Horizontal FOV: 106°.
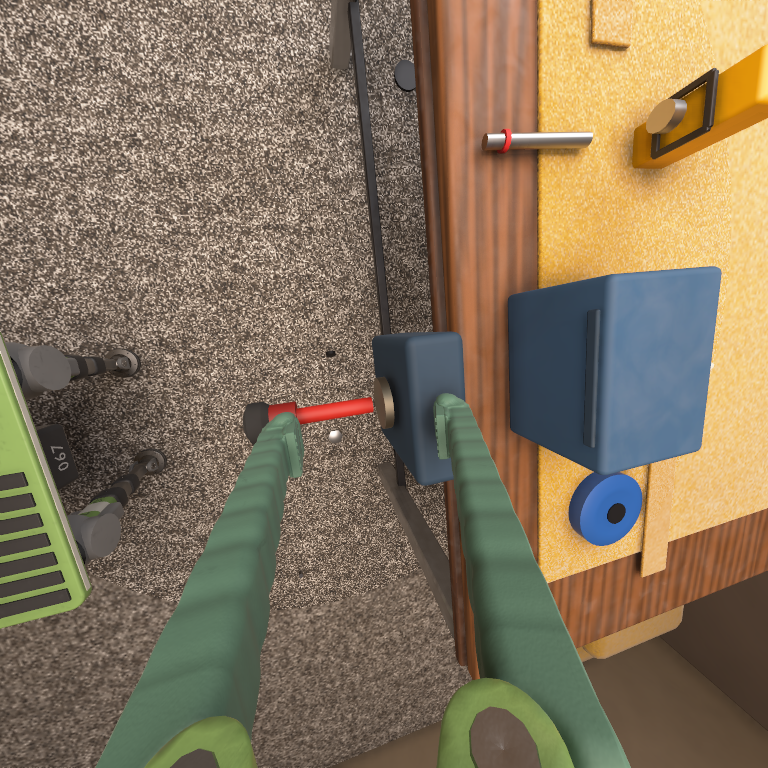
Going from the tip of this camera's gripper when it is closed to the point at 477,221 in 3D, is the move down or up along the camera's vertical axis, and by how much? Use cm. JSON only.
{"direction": "up", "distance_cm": 24.5}

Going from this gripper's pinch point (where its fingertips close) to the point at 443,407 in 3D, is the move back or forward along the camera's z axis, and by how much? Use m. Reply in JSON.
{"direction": "back", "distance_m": 0.021}

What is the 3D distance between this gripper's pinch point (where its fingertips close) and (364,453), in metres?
1.027

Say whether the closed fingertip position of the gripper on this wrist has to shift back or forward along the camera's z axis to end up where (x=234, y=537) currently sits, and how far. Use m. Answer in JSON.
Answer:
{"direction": "back", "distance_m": 0.133}

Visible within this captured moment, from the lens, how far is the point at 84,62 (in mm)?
824

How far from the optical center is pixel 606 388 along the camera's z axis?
0.276 meters

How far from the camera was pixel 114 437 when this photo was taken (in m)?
0.996

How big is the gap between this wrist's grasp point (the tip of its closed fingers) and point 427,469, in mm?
62

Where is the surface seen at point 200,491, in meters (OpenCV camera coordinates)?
(-0.699, 0.410, 1.092)

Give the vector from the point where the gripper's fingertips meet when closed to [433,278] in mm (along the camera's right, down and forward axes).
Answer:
(84, -188, 184)

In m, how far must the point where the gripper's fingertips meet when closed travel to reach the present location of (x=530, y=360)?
0.250

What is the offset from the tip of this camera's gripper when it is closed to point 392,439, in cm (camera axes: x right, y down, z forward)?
(2.2, 2.6, 8.9)

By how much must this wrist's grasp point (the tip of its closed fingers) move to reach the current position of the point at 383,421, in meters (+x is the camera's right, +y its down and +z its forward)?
(0.012, 0.001, 0.051)

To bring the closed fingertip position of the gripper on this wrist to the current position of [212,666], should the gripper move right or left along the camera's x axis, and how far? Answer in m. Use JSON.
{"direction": "left", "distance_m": 0.023}

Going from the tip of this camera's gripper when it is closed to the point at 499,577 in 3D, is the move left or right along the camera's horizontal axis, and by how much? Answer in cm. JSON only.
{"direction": "right", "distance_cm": 4.1}

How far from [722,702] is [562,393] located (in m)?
2.641

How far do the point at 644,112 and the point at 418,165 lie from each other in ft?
2.807

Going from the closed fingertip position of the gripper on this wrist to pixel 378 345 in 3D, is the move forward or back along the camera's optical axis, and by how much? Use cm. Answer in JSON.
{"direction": "forward", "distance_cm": 8.9}

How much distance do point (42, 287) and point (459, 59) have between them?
127.1cm

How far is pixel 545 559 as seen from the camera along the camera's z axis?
486 mm
